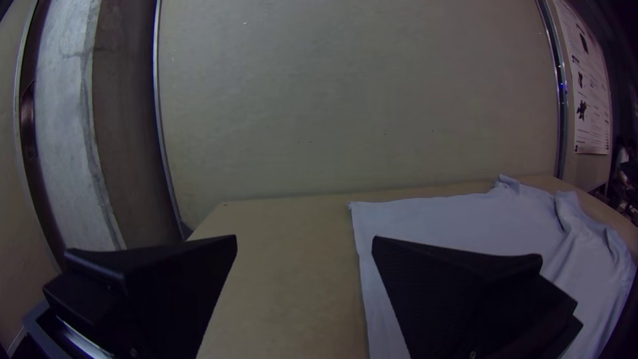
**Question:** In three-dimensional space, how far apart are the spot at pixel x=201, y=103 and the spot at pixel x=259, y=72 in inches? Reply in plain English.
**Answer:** Just about 6.7in.

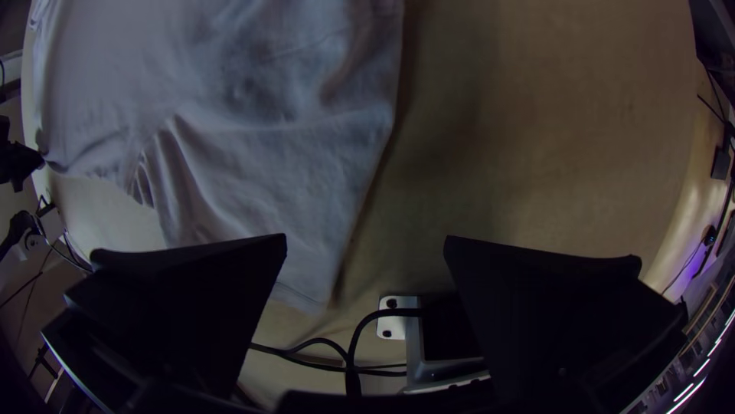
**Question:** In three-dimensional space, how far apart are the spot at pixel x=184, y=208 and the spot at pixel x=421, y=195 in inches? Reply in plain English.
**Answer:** Just about 6.2in.

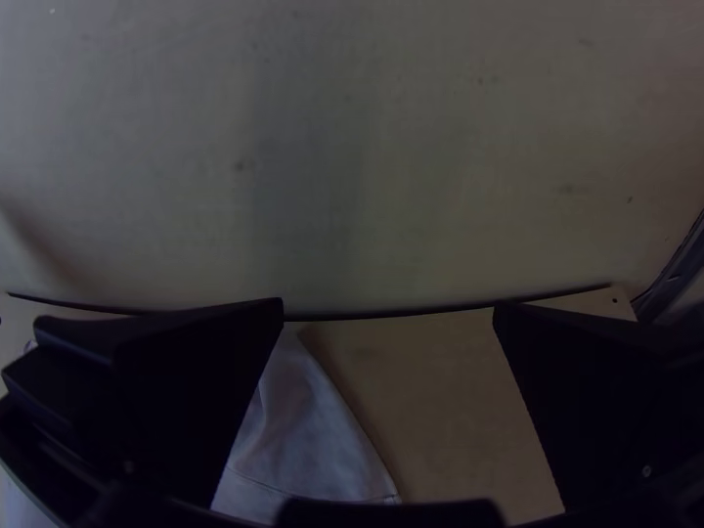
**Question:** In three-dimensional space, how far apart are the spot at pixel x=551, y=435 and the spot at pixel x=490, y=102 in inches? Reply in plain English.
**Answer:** Just about 7.5in.

